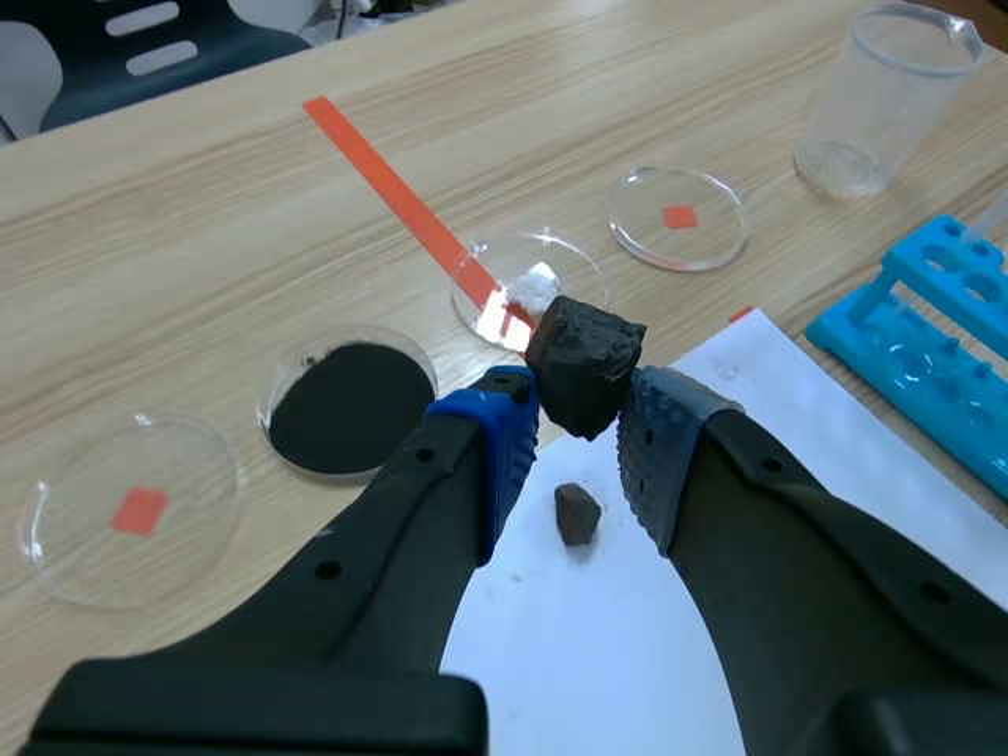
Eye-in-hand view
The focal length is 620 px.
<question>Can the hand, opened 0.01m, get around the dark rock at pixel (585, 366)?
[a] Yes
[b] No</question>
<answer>[b] No</answer>
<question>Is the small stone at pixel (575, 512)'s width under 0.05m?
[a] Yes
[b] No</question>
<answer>[a] Yes</answer>
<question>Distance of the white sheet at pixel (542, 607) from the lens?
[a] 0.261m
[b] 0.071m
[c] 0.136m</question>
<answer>[a] 0.261m</answer>
